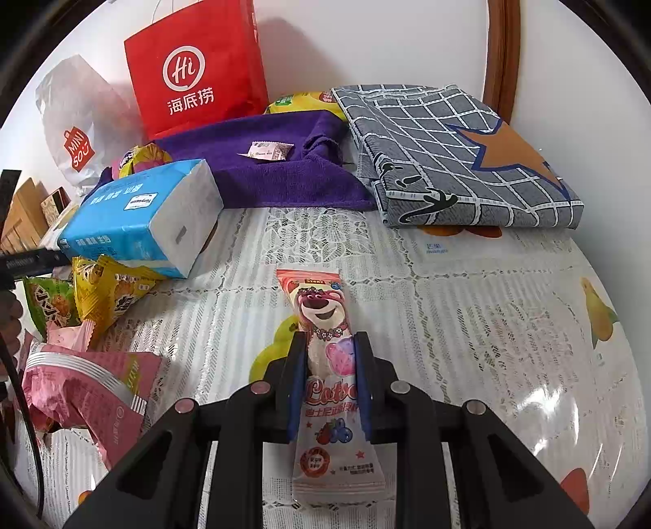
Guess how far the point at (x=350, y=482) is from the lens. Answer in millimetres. 71 millimetres
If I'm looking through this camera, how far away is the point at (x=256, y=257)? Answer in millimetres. 169 millimetres
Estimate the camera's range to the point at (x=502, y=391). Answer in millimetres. 98 millimetres
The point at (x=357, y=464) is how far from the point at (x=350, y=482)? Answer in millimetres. 8 millimetres
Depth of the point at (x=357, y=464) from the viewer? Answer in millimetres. 76 millimetres
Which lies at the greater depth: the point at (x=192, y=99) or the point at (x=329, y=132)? the point at (x=192, y=99)
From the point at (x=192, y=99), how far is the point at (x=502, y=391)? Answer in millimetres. 508 millimetres
